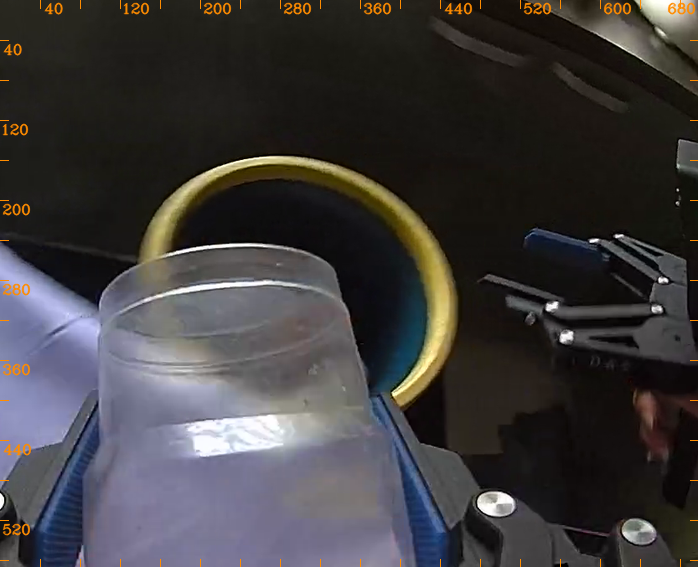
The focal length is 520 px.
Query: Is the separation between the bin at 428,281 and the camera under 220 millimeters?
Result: No.
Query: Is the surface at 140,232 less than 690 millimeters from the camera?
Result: No.
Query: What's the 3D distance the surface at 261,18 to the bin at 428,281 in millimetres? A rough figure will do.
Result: 384 millimeters.
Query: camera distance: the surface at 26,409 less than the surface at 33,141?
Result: Yes.
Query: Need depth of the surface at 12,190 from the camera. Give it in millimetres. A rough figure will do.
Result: 794 millimeters.
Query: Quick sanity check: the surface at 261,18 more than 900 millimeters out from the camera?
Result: No.
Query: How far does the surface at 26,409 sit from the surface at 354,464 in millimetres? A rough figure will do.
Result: 200 millimeters.
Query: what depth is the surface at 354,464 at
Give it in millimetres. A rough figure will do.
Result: 91 millimeters.
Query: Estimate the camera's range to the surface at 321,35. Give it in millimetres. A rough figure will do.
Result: 580 millimeters.
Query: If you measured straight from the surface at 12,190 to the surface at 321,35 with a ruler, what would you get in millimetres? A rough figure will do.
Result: 641 millimeters.
